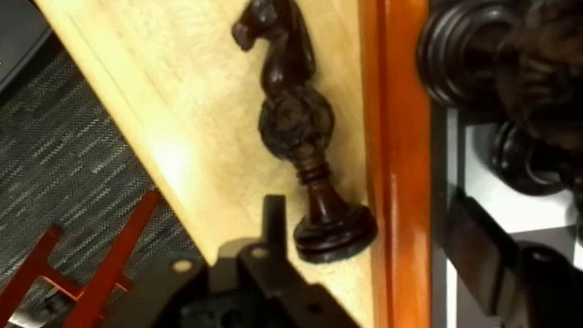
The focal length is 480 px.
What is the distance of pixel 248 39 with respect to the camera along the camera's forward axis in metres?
0.151

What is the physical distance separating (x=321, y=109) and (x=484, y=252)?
0.064 metres

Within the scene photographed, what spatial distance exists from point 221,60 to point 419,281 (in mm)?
109

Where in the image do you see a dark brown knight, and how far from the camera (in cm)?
(292, 114), 14.9 cm

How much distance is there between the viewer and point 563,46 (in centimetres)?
9.3

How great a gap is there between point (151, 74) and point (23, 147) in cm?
117.9

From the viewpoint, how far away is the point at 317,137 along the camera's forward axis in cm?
15.2

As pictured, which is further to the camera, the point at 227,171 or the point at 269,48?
the point at 227,171

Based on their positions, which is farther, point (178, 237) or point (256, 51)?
point (178, 237)

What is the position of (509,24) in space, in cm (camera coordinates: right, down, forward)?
(5.9, -3.8, 13.4)

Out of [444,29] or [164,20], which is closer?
[444,29]

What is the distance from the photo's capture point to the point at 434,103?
0.158 m

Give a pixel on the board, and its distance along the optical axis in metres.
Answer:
(407,133), 0.162 metres

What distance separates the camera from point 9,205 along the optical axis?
122.4 cm

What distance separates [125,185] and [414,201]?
114.6 cm

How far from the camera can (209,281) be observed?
0.383 ft

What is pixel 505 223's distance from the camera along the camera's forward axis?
0.170 meters

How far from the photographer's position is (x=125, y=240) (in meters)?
1.015

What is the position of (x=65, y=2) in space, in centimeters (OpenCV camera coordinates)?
(-7.5, -5.3, 15.9)
